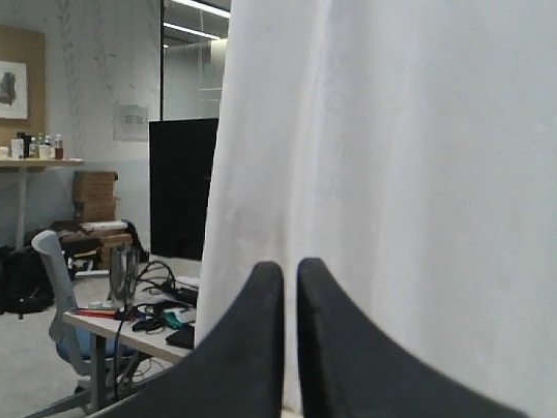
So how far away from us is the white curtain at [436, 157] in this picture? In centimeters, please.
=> 77.5 centimeters
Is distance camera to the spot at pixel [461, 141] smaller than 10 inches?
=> no
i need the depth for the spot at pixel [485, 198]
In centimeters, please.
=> 74.4 centimeters
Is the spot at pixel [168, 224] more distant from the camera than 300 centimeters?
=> no
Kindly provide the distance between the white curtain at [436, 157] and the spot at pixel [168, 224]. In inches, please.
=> 32.1 inches
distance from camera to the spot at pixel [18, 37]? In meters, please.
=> 4.188 meters
